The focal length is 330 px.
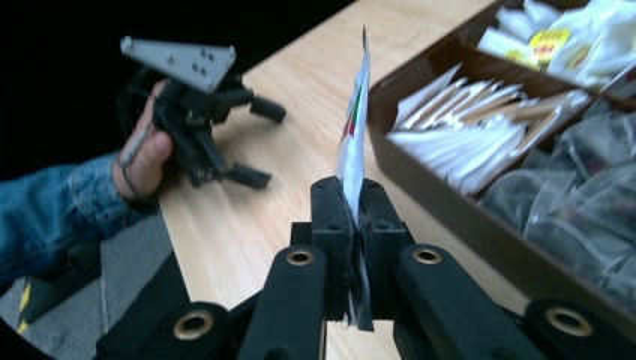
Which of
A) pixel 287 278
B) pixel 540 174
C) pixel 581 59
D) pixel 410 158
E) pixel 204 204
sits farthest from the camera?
pixel 204 204

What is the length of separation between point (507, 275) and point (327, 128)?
22.5 cm

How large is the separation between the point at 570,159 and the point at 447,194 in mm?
77

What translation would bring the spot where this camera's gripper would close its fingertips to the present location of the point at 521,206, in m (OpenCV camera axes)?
(0.111, 0.009, 0.078)

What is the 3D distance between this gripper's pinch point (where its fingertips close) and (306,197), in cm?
20.2

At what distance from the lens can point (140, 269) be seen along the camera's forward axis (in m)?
1.29

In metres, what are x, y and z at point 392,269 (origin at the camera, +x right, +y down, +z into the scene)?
(0.017, 0.021, 0.076)

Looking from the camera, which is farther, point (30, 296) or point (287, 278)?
point (30, 296)

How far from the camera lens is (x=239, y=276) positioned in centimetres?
28.3

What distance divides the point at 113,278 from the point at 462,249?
1.46 meters

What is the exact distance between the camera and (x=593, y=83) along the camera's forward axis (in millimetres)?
234

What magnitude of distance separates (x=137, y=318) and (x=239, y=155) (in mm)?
235

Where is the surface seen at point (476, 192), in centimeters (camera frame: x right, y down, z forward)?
(10.0, 0.8, 20.4)

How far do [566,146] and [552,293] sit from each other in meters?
0.09

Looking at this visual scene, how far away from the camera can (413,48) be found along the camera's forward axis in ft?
1.31

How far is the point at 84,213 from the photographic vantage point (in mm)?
340

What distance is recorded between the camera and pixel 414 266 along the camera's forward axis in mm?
67

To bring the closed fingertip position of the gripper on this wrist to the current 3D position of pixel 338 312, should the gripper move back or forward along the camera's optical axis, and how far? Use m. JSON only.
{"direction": "back", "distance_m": 0.033}

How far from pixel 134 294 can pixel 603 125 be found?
142.0 centimetres

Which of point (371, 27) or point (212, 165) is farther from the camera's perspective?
point (371, 27)

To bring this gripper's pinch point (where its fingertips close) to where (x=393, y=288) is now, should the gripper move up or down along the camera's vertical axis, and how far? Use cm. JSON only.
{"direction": "down", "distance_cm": 1.9}

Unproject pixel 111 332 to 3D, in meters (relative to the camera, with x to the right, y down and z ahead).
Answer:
(-0.255, 0.189, 0.400)

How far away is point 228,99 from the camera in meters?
0.35

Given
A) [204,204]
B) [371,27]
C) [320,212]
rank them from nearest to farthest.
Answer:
[320,212]
[204,204]
[371,27]

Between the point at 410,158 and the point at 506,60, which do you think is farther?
the point at 506,60

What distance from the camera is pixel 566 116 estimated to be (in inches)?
8.40

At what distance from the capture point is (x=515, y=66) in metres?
0.26
